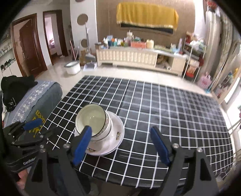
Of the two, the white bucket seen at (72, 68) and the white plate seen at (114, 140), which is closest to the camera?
The white plate
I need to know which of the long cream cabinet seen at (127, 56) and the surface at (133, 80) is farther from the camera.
The long cream cabinet seen at (127, 56)
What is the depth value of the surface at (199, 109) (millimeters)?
425 millimeters
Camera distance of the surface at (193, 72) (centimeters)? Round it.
136 centimeters
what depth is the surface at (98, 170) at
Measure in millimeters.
249 millimeters
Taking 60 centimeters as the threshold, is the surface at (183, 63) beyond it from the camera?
Yes
